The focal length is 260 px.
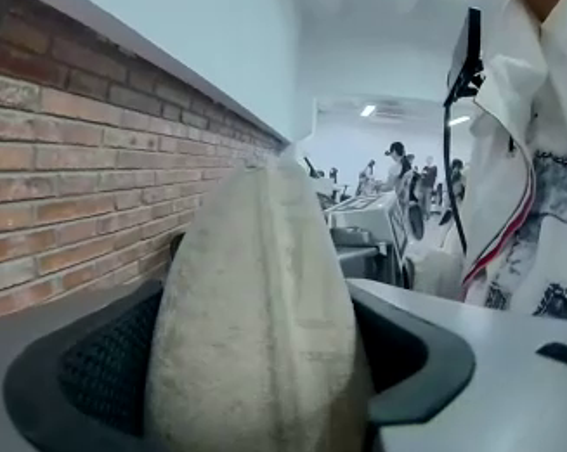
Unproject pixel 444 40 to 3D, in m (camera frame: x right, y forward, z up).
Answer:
(1.728, 2.063, 1.738)

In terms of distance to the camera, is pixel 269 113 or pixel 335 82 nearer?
pixel 269 113

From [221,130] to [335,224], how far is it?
111.4 centimetres

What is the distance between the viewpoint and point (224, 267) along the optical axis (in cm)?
8.6

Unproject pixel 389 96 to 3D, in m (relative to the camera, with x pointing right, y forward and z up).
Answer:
(1.115, 2.386, 1.252)

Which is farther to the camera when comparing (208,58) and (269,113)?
(269,113)

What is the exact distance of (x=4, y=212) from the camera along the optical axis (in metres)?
0.325

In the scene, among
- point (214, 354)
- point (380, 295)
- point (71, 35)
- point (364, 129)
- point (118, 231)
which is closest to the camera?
point (214, 354)

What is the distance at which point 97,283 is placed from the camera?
2.039 ft

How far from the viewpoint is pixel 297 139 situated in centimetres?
261.9

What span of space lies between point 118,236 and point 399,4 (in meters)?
2.856

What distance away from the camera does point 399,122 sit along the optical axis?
3.430 metres

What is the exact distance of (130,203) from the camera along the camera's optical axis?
2.266 ft

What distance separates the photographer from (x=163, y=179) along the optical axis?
830 millimetres

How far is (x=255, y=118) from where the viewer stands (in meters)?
1.329

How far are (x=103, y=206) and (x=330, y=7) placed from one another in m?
2.747

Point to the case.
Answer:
[257, 374]

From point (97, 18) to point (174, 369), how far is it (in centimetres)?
55.8
